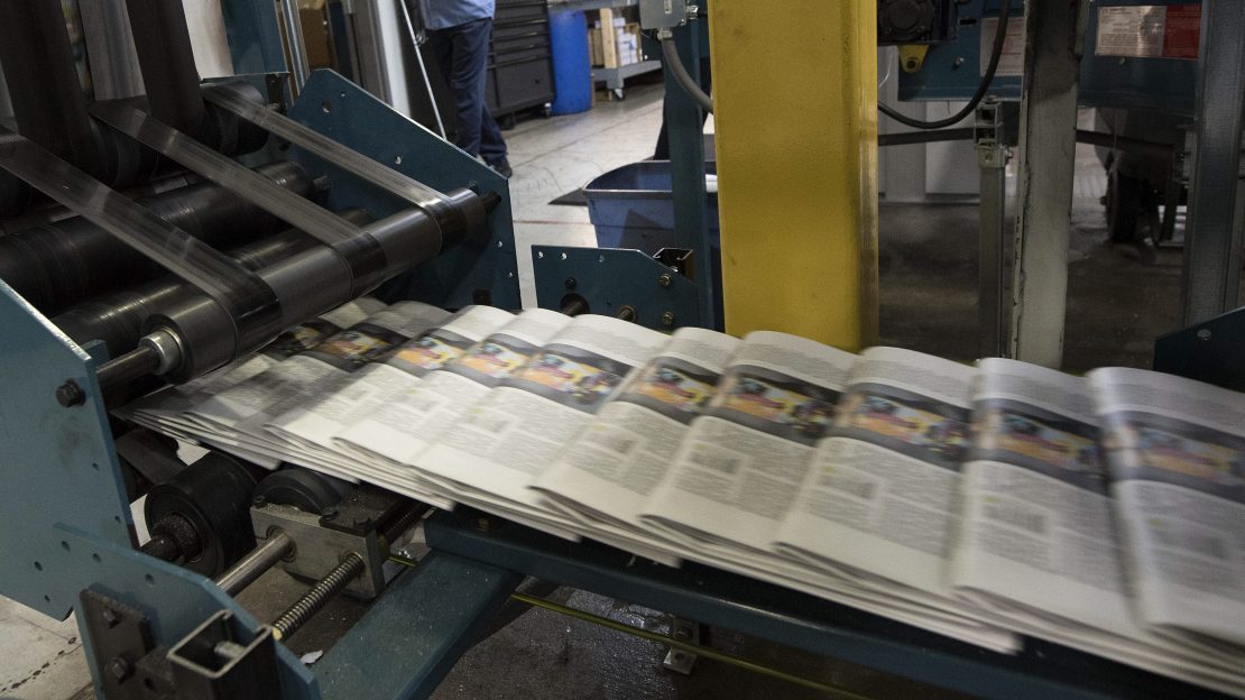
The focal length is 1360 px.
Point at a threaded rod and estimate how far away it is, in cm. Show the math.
Pixel: (317, 596)
Endpoints: (274, 635), (361, 556)
Apparent size = √((361 − 274)² + (635 − 556)²) = 118 px
Physical size ≈ 12.7 cm
Depth = focal length × physical size / apparent size = 1360 × 12.7 / 118 = 146.4 cm
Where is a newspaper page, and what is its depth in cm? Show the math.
Pixel: (1038, 500)
Endpoints: (1012, 361), (1062, 618)
Apparent size = √((1062 − 1012)² + (618 − 361)²) = 262 px
Physical size ≈ 27.0 cm
Depth = focal length × physical size / apparent size = 1360 × 27.0 / 262 = 140.2 cm
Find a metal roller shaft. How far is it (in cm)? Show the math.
Pixel: (293, 294)
Endpoints: (102, 380), (495, 201)
Apparent size = √((495 − 102)² + (380 − 201)²) = 432 px
Physical size ≈ 55.1 cm
Depth = focal length × physical size / apparent size = 1360 × 55.1 / 432 = 173.5 cm
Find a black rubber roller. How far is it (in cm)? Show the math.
Pixel: (203, 515)
Endpoints: (171, 561), (240, 460)
Apparent size = √((240 − 171)² + (561 − 460)²) = 122 px
Physical size ≈ 14.3 cm
Depth = focal length × physical size / apparent size = 1360 × 14.3 / 122 = 159.4 cm
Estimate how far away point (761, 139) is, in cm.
177.6
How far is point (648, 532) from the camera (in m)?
1.404
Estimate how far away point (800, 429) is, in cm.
159.1
